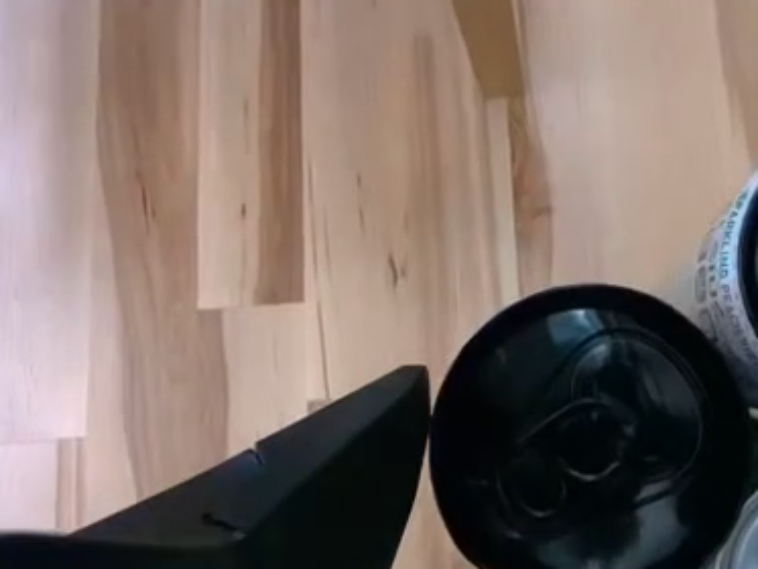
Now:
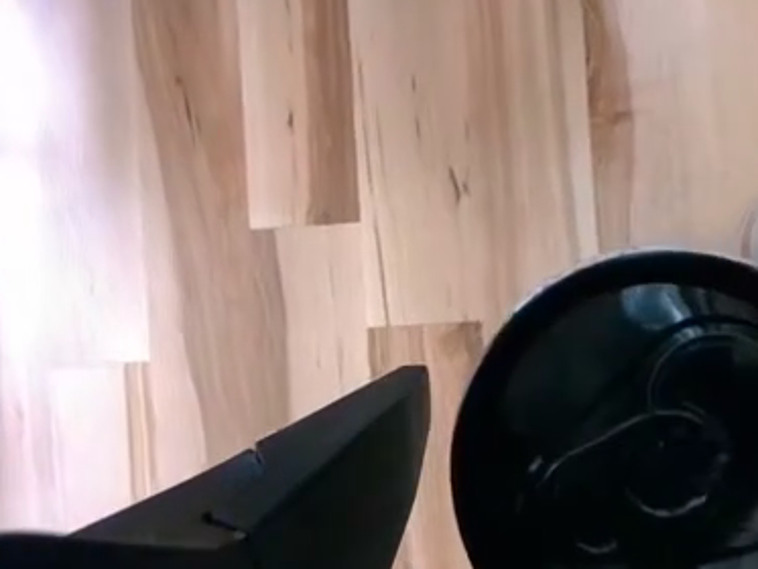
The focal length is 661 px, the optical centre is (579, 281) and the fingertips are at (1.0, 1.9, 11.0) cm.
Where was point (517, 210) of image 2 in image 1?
[449, 289]
